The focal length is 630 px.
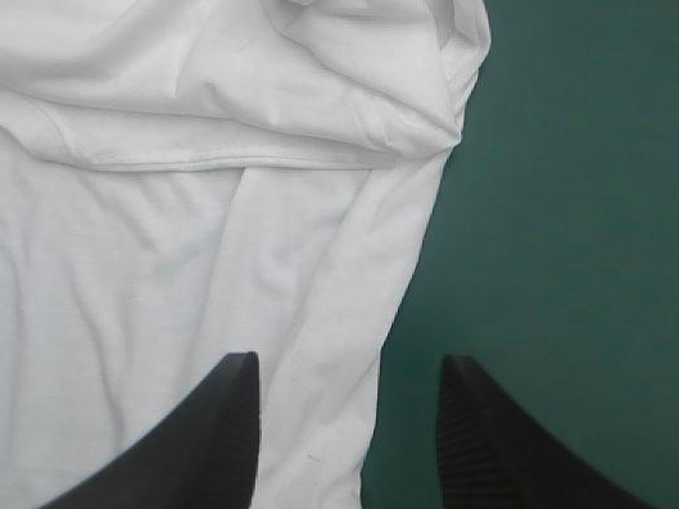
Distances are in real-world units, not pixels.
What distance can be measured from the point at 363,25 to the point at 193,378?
20.4 cm

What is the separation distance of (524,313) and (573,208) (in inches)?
2.40

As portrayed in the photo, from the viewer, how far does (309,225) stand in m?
0.340

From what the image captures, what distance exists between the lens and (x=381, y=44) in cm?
32.4

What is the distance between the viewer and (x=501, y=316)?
1.085ft

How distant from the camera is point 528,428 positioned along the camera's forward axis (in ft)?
0.301

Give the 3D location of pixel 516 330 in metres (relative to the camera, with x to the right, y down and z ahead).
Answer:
(0.091, 0.039, 0.330)

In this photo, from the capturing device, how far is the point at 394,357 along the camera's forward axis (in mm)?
334

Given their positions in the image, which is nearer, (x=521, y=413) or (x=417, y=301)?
(x=521, y=413)

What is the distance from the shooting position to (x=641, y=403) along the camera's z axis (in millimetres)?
321

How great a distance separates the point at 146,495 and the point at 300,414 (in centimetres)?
25.7

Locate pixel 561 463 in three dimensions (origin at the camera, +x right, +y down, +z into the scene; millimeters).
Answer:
(29, 27, 83)

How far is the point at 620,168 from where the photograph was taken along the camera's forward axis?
13.05 inches

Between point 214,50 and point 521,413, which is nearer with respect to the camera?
point 521,413

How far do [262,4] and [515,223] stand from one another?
0.597ft

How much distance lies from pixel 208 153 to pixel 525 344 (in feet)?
0.643

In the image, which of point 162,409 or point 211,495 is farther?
point 162,409

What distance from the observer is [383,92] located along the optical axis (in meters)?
0.324

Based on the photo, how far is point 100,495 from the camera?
0.242 ft

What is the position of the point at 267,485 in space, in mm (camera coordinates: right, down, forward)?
(-36, 115, 321)

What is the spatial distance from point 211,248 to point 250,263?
0.079 feet
